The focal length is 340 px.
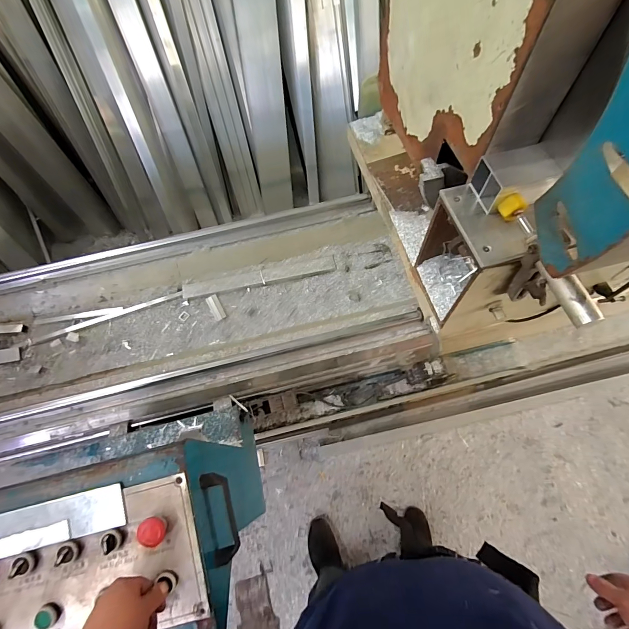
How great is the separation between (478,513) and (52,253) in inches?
89.95

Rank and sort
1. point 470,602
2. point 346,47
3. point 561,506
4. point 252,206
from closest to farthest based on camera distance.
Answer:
point 470,602 → point 561,506 → point 346,47 → point 252,206

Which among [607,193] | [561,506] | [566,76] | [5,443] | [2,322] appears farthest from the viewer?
[561,506]

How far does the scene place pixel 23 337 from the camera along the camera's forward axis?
3.608 feet

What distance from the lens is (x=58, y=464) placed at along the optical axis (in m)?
1.096

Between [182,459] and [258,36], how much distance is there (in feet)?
4.975

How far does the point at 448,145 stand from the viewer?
701mm

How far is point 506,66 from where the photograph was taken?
0.494 meters

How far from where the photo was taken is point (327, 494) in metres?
1.289

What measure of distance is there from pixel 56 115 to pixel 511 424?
7.566 ft

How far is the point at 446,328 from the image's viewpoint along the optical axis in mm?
789

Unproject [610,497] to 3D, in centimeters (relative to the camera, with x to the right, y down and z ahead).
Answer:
(110.5, 68.3, 127.0)

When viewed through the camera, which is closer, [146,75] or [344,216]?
[344,216]

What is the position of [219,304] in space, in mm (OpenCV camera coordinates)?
(-307, -33, 1096)

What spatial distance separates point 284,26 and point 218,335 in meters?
1.213

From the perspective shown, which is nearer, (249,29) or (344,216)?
(344,216)

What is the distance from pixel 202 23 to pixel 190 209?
2.359 ft

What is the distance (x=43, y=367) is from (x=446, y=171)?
1223 mm

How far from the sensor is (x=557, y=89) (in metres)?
0.513

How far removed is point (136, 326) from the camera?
1.095 meters

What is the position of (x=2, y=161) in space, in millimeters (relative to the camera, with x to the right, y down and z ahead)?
(-1364, -669, 1485)

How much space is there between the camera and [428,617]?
0.293m

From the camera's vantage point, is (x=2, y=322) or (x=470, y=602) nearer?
(x=470, y=602)
